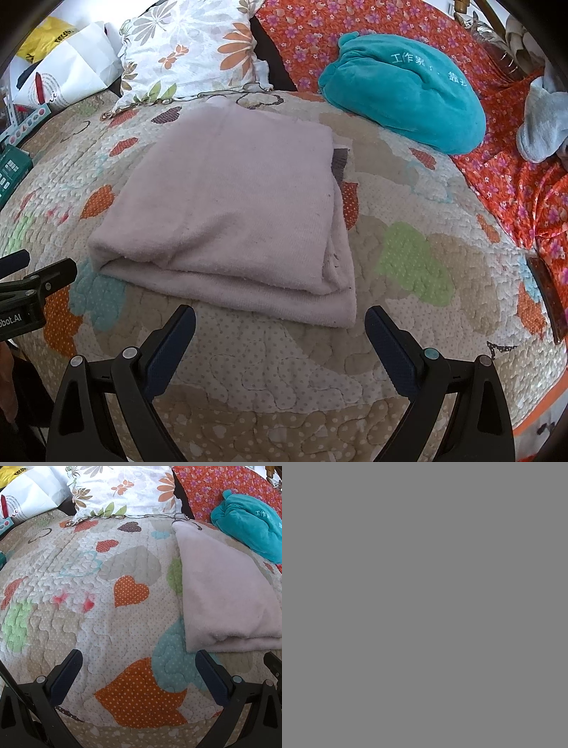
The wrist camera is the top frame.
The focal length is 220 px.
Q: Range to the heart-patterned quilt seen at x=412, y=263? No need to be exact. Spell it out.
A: eighteen centimetres
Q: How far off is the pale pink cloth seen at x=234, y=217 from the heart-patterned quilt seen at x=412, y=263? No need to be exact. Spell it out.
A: sixteen centimetres
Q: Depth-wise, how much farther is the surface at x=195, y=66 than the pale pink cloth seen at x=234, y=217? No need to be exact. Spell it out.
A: twenty-one centimetres
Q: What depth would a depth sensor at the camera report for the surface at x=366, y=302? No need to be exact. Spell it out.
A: fifteen centimetres
